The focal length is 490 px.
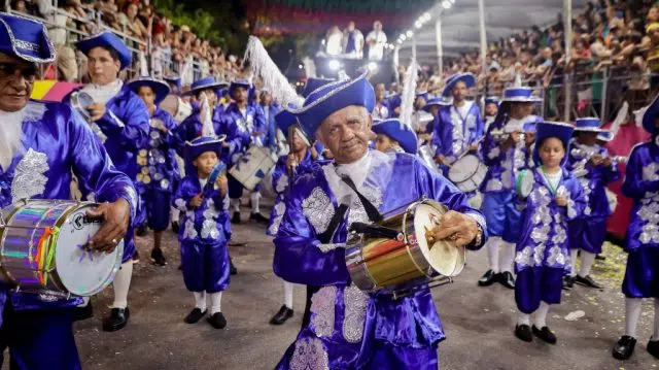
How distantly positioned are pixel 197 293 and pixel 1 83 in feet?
9.73

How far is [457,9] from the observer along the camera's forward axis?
65.3 feet

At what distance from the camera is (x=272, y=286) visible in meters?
5.53

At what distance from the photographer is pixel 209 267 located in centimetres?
443

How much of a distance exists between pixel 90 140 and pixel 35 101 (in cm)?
27

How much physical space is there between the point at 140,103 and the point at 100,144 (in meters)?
2.40

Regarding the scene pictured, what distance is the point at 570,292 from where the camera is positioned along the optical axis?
18.2ft

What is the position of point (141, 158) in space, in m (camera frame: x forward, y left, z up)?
(6.11, 2.32, 0.33)

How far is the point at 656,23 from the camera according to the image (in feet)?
25.3

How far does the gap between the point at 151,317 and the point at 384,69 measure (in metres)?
14.8

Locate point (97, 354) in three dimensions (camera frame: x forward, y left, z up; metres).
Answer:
(3.80, 1.78, -1.30)

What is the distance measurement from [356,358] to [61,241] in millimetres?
1206

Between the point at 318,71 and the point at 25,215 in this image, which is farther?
the point at 318,71

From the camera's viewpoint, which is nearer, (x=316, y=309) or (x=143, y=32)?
(x=316, y=309)

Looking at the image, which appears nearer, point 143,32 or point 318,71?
point 143,32

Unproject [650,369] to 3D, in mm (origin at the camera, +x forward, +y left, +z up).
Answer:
(3812, -2470, -1420)

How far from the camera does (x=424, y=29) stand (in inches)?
936

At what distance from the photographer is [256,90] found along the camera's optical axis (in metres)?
9.36

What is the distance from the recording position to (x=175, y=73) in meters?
13.7

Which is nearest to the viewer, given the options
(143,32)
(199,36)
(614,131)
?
(614,131)

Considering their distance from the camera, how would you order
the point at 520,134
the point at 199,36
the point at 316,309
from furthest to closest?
the point at 199,36 > the point at 520,134 > the point at 316,309

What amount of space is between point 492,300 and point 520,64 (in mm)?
11292

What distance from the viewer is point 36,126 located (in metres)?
2.09
